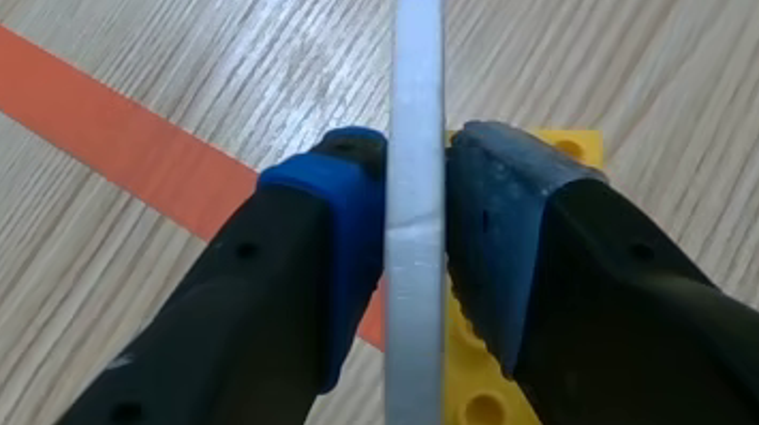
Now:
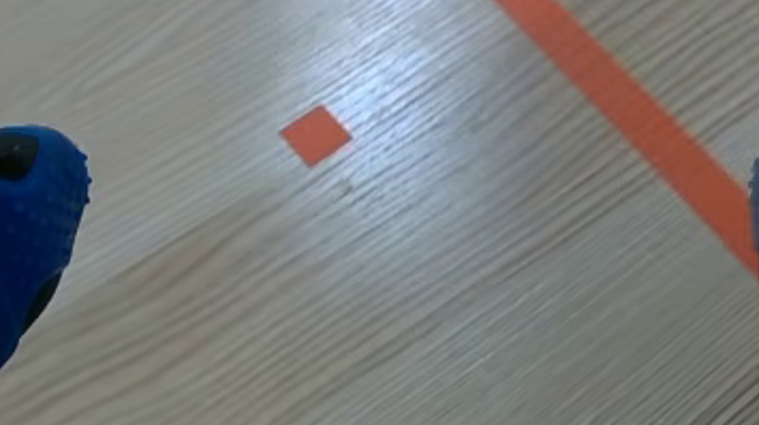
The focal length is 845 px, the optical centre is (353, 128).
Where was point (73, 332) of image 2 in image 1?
out of view
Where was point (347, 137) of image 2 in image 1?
out of view
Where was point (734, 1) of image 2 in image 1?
out of view
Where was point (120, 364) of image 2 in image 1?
out of view
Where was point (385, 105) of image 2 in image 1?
out of view
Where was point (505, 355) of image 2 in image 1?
out of view
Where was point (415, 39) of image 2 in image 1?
out of view
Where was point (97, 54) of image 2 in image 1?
out of view
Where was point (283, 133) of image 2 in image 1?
out of view
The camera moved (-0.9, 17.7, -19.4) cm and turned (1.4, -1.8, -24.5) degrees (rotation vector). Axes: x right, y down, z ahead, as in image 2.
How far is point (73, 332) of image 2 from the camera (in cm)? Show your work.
In image 1: out of view, so can't triangulate
Estimated depth ~ 29.2 cm
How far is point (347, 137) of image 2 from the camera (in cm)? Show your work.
In image 1: out of view, so can't triangulate
Estimated depth ~ 31.6 cm
